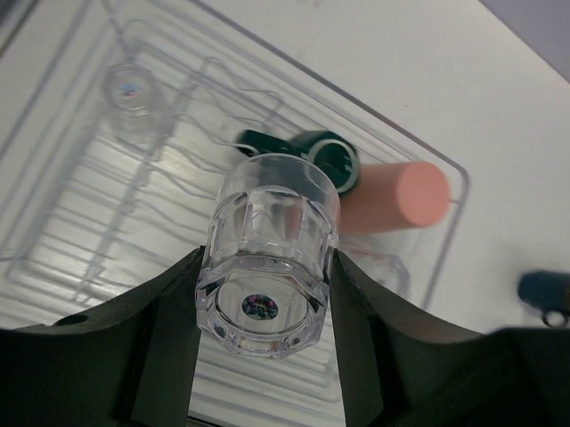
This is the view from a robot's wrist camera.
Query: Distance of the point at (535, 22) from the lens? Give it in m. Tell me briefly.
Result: 0.532 m or so.
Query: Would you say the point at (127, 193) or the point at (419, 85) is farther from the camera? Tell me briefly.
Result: The more distant is the point at (419, 85).
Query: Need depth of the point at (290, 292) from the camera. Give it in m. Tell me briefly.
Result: The point at (290, 292) sits about 0.124 m away.
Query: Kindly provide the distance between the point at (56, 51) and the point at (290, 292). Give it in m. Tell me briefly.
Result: Roughly 0.387 m.
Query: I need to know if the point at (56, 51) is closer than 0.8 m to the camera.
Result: Yes
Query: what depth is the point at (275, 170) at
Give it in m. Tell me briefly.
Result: Maybe 0.147 m.
